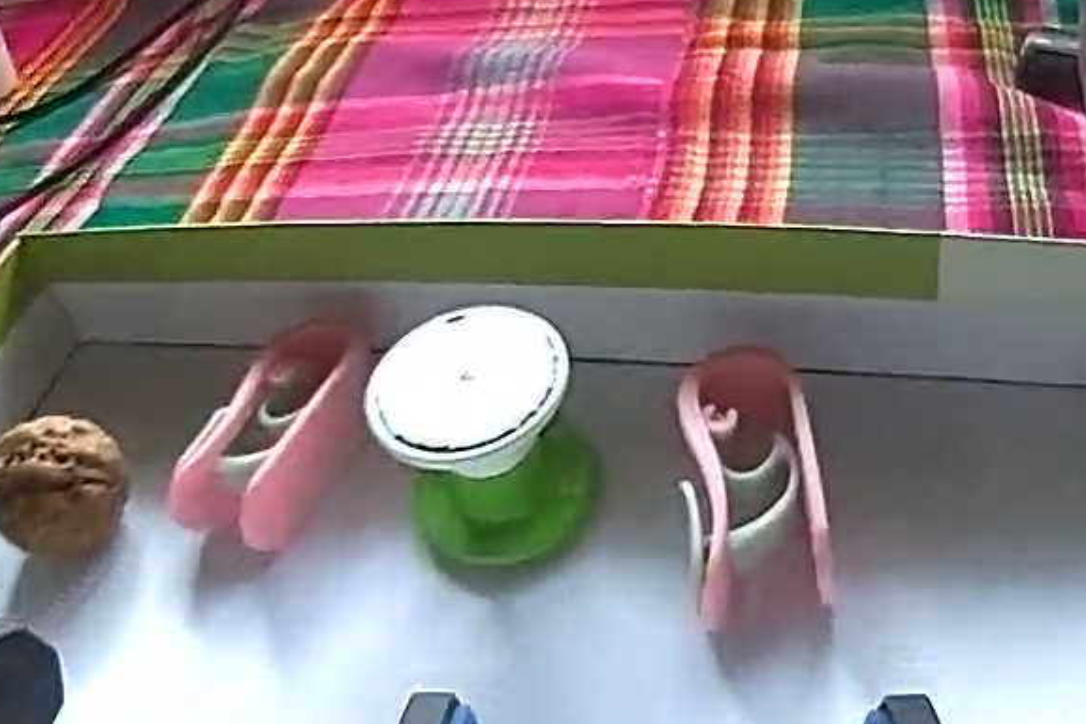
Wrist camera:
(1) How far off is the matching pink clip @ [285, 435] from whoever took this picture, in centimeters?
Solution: 21.4
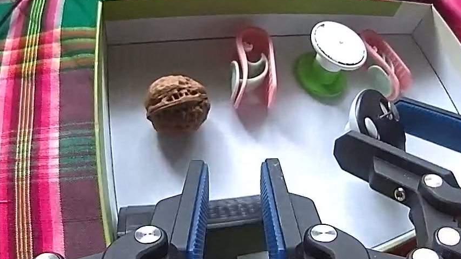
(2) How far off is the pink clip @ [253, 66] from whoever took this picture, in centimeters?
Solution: 18.0
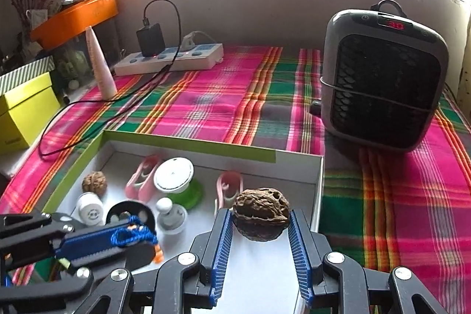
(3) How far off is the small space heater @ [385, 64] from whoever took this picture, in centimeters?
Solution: 15.4
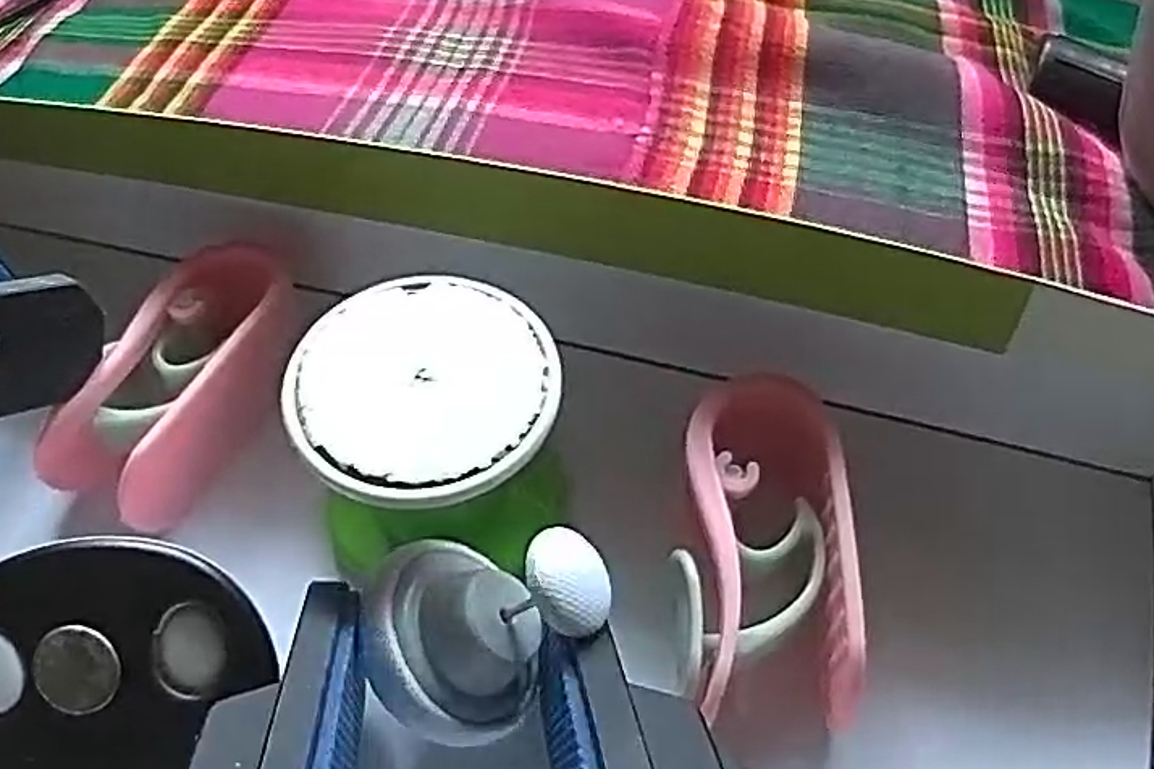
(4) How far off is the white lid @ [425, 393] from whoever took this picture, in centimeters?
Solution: 11.9
